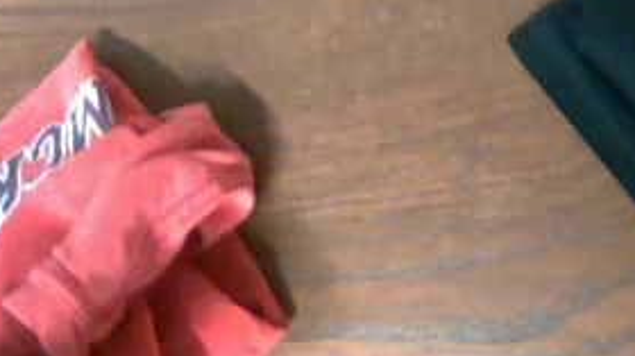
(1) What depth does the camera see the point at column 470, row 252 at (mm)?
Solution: 334 millimetres or so.
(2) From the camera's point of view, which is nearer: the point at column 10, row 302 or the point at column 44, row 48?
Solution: Should be the point at column 10, row 302.
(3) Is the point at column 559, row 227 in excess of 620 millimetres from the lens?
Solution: nope
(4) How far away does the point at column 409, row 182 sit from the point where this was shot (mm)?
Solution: Estimated at 349 millimetres.
